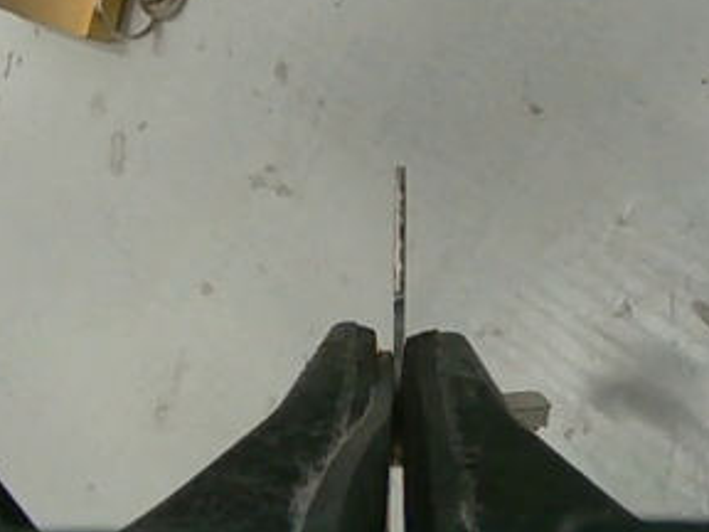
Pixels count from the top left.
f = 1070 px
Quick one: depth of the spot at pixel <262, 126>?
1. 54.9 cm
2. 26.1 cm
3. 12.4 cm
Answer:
2
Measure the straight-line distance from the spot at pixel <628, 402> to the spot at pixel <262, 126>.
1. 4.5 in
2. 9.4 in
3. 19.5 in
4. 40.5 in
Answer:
1
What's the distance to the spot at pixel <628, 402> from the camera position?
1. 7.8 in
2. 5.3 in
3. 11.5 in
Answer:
1
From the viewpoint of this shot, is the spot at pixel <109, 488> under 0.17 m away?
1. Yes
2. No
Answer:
2
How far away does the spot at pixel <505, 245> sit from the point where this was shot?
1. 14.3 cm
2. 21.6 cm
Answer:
2
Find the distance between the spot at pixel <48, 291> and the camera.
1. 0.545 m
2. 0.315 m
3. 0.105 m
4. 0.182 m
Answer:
2
